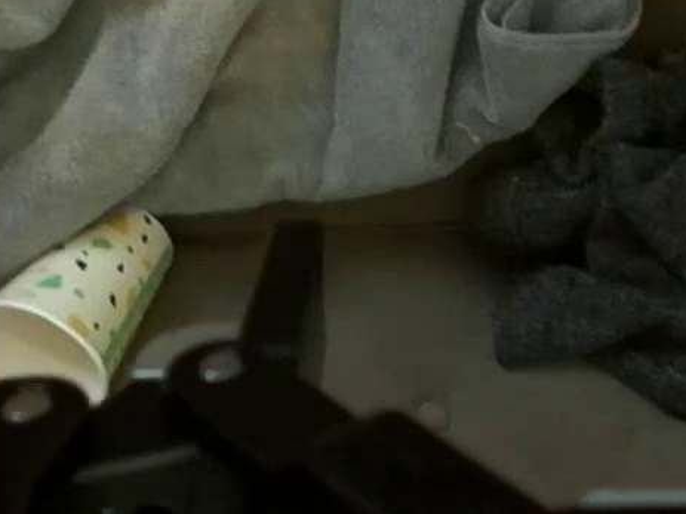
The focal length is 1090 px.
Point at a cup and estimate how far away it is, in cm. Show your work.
Location: (91, 295)
Edges: (19, 272), (136, 330)
Apparent size = sqrt((136 - 19)^2 + (330 - 272)^2) = 131 px
True size: about 7.3 cm
Distance = focal length * true size / apparent size = 1090 * 7.3 / 131 = 60.7 cm
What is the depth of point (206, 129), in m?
0.633
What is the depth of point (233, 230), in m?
0.734
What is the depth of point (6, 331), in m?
0.608
